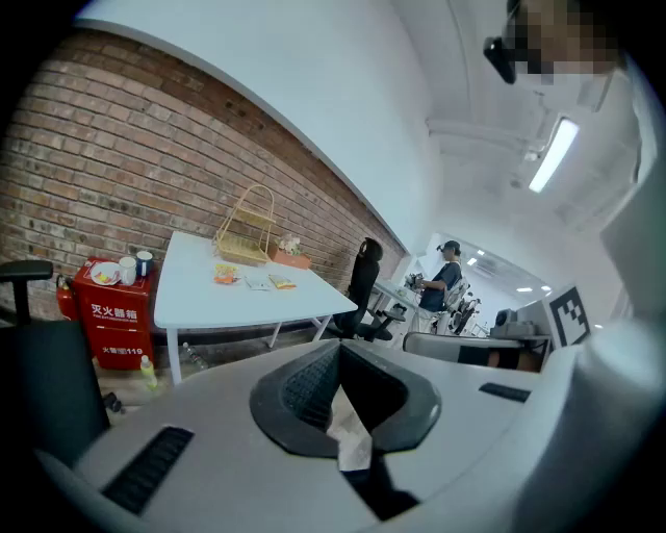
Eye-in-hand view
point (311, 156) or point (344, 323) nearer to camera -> point (311, 156)
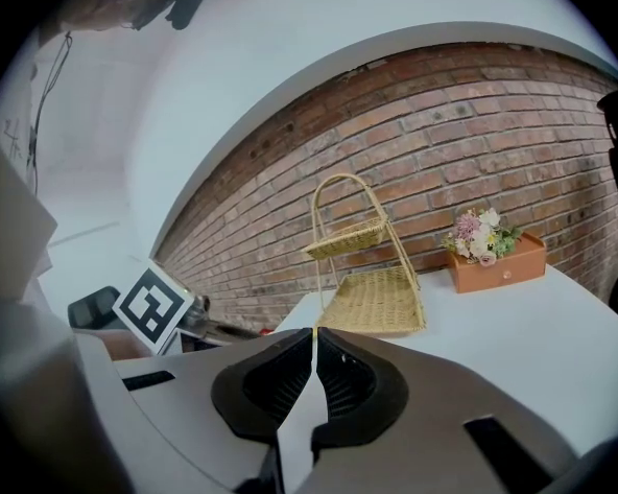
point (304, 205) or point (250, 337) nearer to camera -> point (250, 337)
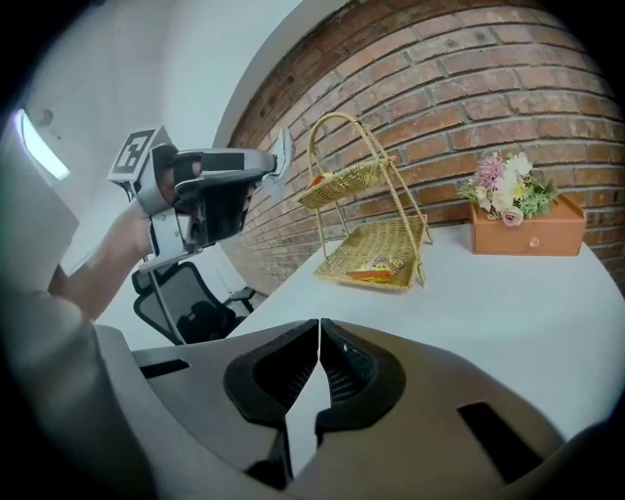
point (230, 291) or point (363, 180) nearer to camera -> point (363, 180)
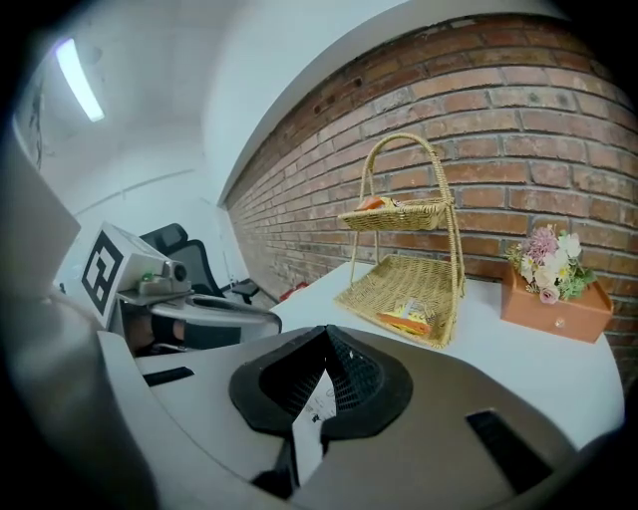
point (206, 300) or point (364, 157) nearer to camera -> point (206, 300)
